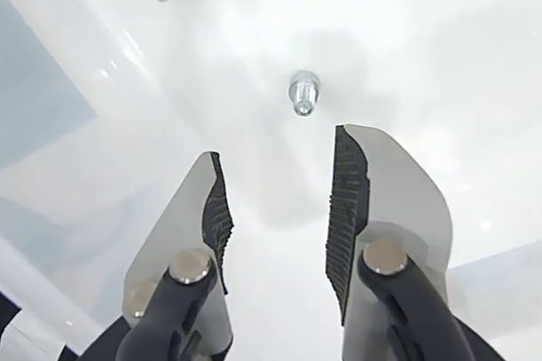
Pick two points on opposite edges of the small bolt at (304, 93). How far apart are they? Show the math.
Real size ≈ 1.8 cm
Opposite edges: (304, 70), (304, 116)
Apparent size = 116 − 70 = 46 px
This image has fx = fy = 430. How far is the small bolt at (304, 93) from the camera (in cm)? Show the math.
Distance from the camera = focal length × real size ÷ apparent size = 430 × 1.8 ÷ 46 = 16.8 cm
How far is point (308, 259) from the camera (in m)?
0.223
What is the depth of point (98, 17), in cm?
15.6
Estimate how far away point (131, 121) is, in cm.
17.9
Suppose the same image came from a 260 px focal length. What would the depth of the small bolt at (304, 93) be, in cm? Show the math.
Distance from the camera = focal length × real size ÷ apparent size = 260 × 1.8 ÷ 46 = 10.2 cm
